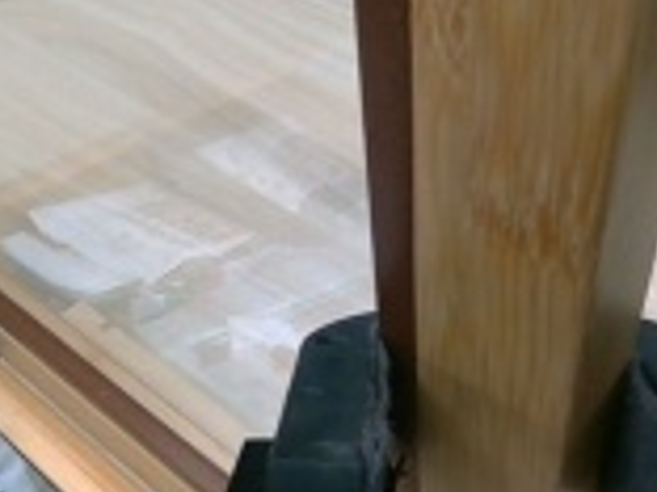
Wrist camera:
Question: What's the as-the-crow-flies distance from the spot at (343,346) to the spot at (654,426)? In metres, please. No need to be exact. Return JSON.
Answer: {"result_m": 0.03}

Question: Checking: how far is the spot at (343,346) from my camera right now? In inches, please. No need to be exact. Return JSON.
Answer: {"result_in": 4}

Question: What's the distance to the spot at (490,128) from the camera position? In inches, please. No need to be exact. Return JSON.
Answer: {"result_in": 3}

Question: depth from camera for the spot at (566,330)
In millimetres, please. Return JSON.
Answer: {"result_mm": 75}

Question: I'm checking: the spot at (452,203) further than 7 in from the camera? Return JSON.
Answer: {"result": false}

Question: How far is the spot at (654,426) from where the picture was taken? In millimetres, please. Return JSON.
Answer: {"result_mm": 78}

